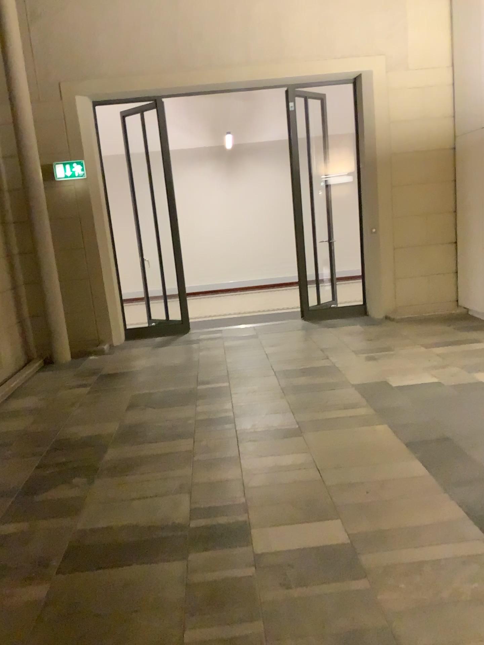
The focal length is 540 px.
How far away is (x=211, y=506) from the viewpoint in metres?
2.89

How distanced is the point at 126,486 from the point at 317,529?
1208mm

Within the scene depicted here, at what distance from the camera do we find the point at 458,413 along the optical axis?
3799 millimetres

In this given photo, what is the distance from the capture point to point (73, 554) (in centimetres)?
256

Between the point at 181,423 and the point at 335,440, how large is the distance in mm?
1202

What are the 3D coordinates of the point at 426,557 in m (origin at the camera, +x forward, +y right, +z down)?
(2.31, 0.80, 1.04)

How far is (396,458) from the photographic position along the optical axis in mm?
3240

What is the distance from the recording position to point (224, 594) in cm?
219

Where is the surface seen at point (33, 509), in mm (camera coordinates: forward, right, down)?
(3021, -1174, 1092)

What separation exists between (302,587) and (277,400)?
225 centimetres

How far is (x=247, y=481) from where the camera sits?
313 cm

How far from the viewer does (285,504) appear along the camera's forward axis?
9.34ft

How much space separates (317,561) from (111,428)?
2212mm

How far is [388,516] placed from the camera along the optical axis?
104 inches

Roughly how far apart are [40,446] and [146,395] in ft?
3.57

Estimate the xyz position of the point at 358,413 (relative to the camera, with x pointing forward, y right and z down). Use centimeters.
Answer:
(401, 88, 73)

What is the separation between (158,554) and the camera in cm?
250
